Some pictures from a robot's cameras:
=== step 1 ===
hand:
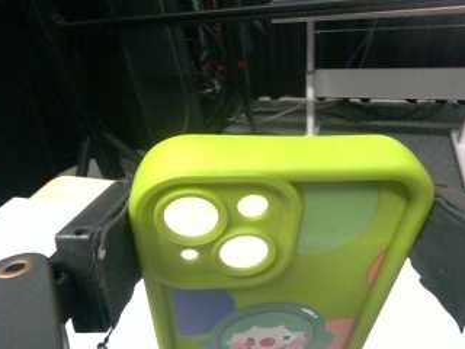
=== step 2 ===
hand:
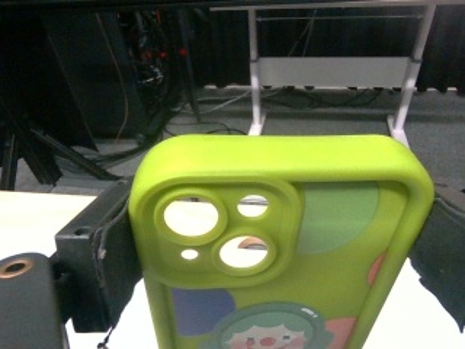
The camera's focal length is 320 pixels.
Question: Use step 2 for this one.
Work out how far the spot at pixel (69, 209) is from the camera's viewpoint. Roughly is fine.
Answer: Approximately 52cm

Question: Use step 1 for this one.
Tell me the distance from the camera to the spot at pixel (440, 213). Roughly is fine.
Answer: Approximately 8cm

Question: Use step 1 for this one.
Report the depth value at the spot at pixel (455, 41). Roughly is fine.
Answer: Approximately 159cm

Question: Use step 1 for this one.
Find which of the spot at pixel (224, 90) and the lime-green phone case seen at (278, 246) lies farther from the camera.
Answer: The spot at pixel (224, 90)

